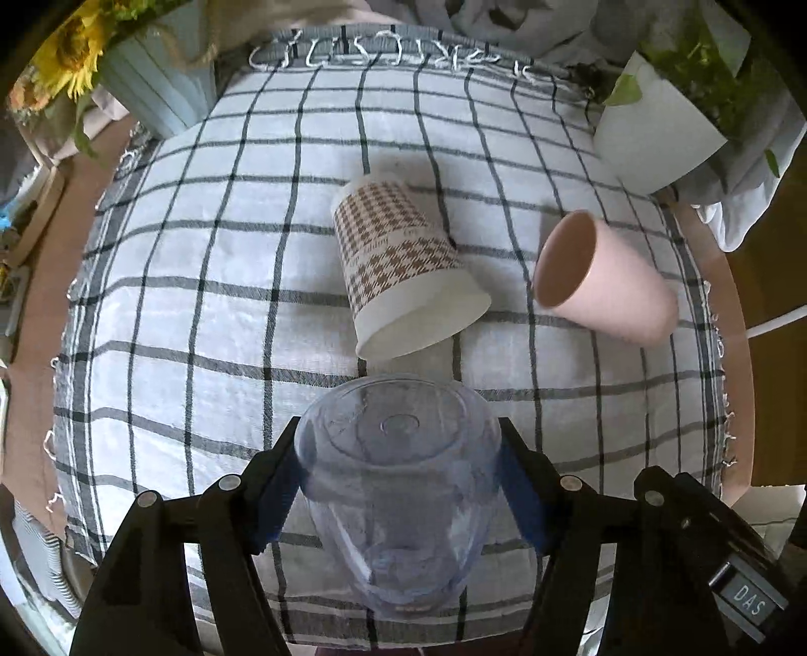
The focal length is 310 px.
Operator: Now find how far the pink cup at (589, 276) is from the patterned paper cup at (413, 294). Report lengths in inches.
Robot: Around 4.1 in.
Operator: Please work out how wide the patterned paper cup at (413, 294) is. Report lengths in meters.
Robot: 0.058 m wide.
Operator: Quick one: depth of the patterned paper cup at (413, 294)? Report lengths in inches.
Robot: Roughly 5.1 in from the viewpoint.
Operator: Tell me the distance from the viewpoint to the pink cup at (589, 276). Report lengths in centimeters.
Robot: Roughly 14.7 cm from the viewpoint.
